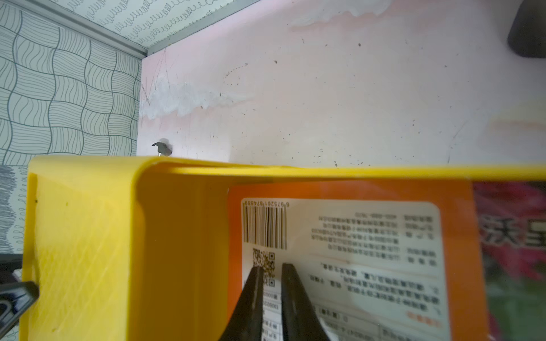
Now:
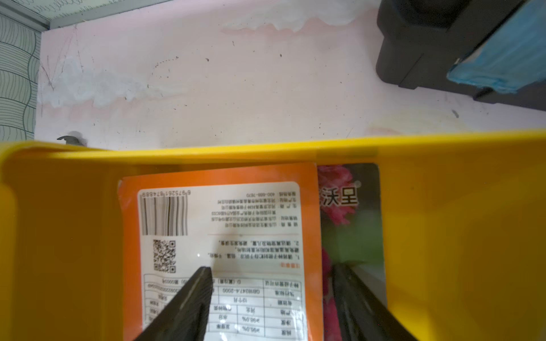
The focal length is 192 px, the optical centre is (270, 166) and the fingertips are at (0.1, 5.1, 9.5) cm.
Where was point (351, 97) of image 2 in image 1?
[462, 83]
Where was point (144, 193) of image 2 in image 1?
[246, 202]
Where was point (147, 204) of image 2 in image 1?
[248, 212]
